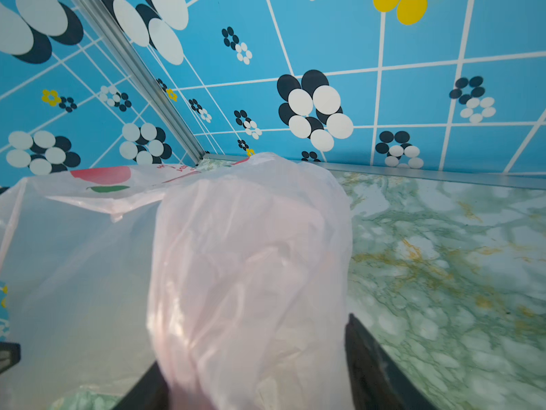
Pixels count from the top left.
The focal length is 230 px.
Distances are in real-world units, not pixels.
[request] Quick check: how far is the spot at (449, 91) from the spot at (449, 325)? Spell it out.
[reply] Twenty-nine centimetres.
[request] Depth estimate for the spot at (449, 91), please. Spell it out.
[reply] Thirty-two centimetres.
[request] Distance of the spot at (320, 157) relative to the spot at (183, 146)? Spell it out.
[reply] Forty-eight centimetres.
[request] State how much farther from the camera the spot at (252, 31) is than the spot at (449, 325). Spell it out.
[reply] Thirteen centimetres.
